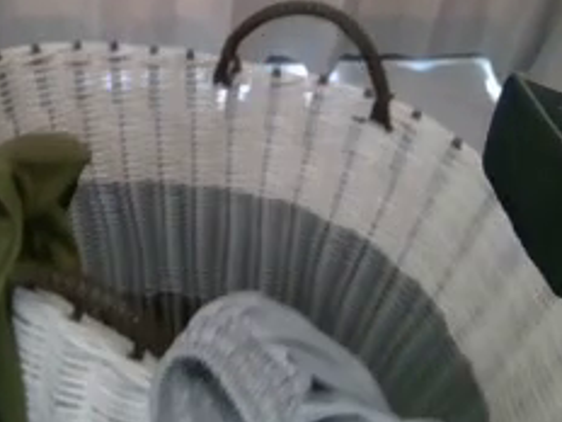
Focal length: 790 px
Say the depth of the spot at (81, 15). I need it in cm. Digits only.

129.7

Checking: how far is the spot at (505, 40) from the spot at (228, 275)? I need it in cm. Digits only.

97.7

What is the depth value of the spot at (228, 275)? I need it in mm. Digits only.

815

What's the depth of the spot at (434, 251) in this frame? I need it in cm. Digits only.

65.8

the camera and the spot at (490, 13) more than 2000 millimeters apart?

No

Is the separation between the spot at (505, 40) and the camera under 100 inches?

Yes

